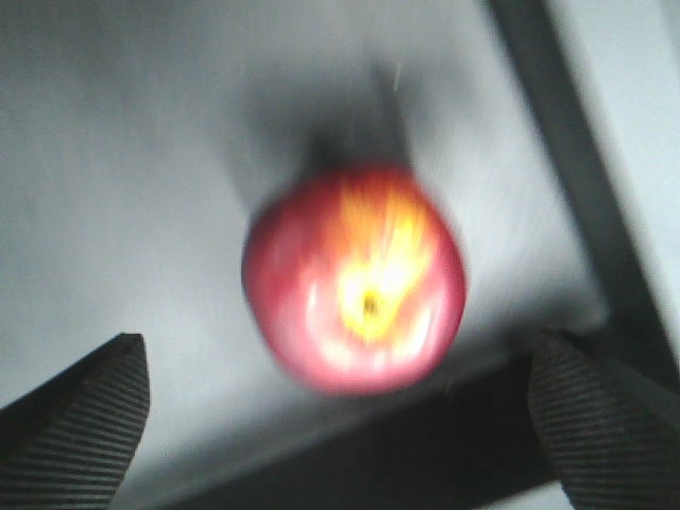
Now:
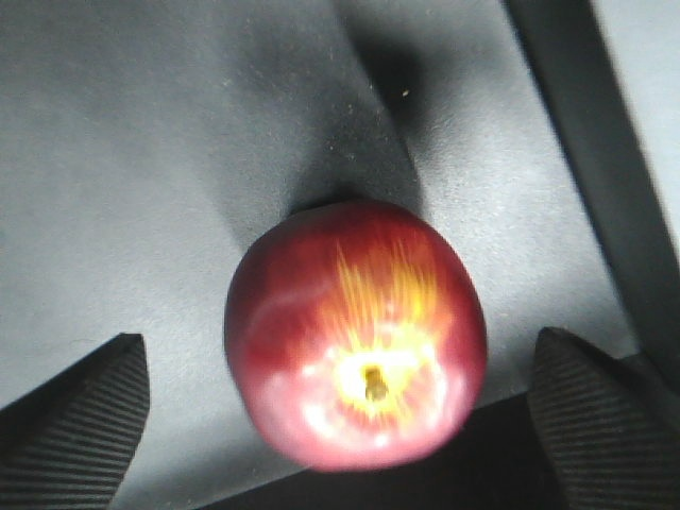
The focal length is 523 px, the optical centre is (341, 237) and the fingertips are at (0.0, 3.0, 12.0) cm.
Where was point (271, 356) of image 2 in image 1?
[285, 280]
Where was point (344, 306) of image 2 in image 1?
[347, 230]
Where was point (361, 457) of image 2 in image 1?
[360, 377]
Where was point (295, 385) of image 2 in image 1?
[305, 306]
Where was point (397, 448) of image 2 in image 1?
[390, 371]
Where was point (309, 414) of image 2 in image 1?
[316, 333]
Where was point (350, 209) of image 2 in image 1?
[351, 163]
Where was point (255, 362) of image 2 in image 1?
[271, 288]
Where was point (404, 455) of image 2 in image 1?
[395, 379]
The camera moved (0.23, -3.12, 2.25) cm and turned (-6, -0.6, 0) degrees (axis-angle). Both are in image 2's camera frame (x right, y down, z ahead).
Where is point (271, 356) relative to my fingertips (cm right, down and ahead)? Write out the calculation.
Match in image 1: (285, 280)
Lens distortion: small
With the camera's turn undone = (285, 280) rotated by (6, 0.6, 0) degrees = (291, 225)
Parallax in y = 225 - 356 = -131 px
Pixels from centre = 225 - 237 = -12 px
Depth = (focal length * move down - pixels from centre * move ahead) / parallax = (523 * (-3.12) - (-12) * 2.25) / (-131) = (-1631.76 - (-27)) / (-131) = -1604.76 / (-131) = 12.3 cm
Right of the camera = (x - centre x) * depth / focal length = (271 - 341) * 12.3 / 523 = -1.6 cm
Down from the camera = (y - centre y) * depth / focal length = (356 - 237) * 12.3 / 523 = 2.8 cm
Offset = (right, down, depth) - fingertips = (-1.6, 2.8, 12.3) - (0.0, 3.0, 12.0) = (-1.6, -0.2, 0.3) cm
Would closing now pinch that exact spot? yes
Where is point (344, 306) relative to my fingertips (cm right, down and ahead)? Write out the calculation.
Match in image 1: (347, 230)
Lens distortion: small
With the camera's turn undone = (347, 230) rotated by (6, 0.6, 0) degrees = (353, 175)
Parallax in y = 175 - 306 = -131 px
Pixels from centre = 175 - 237 = -62 px
Depth = (focal length * move down - pixels from centre * move ahead) / parallax = (523 * (-3.12) - (-62) * 2.25) / (-131) = (-1631.76 - (-139.5)) / (-131) = -1492.26 / (-131) = 11.4 cm
Right of the camera = (x - centre x) * depth / focal length = (344 - 341) * 11.4 / 523 = 0.1 cm
Down from the camera = (y - centre y) * depth / focal length = (306 - 237) * 11.4 / 523 = 1.5 cm
Offset = (right, down, depth) - fingertips = (0.1, 1.5, 11.4) - (0.0, 3.0, 12.0) = (0.1, -1.5, -0.6) cm
Would closing now pinch that exact spot? maybe
